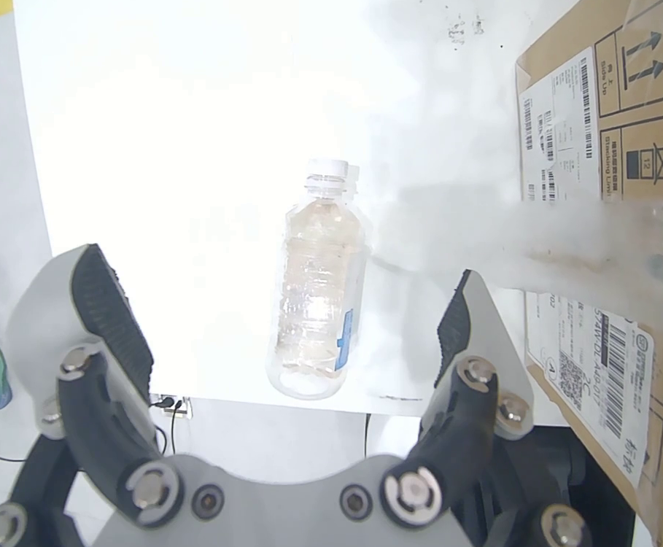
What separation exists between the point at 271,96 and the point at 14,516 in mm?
292

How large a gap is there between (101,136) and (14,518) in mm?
341

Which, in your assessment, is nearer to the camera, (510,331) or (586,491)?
(510,331)

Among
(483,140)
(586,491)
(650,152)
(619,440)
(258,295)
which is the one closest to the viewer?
(650,152)

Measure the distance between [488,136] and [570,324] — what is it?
0.143 meters

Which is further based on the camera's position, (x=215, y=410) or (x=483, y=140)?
(x=215, y=410)

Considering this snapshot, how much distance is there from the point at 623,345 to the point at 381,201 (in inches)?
6.97

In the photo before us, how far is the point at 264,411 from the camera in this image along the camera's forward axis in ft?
3.530

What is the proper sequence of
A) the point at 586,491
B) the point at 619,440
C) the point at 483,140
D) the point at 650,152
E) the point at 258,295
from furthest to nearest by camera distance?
the point at 586,491 > the point at 258,295 > the point at 483,140 > the point at 619,440 > the point at 650,152

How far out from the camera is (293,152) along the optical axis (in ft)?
0.939

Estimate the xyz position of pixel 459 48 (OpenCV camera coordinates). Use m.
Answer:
(0.094, -0.164, 0.254)

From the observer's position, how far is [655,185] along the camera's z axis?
0.422 ft

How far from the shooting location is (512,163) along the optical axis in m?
0.268

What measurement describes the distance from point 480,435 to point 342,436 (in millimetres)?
1076

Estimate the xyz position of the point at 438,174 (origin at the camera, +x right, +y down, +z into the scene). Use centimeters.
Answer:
(8.3, -7.7, 27.8)

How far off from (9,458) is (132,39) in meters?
1.837

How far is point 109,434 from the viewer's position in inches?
2.61

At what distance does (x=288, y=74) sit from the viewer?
10.69 inches

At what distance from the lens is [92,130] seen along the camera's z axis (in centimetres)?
30.1

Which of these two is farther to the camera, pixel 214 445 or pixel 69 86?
pixel 214 445

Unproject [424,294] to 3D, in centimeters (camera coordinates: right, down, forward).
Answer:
(7.7, 1.7, 30.3)

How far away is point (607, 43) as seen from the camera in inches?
5.50

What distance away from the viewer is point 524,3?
0.241 meters
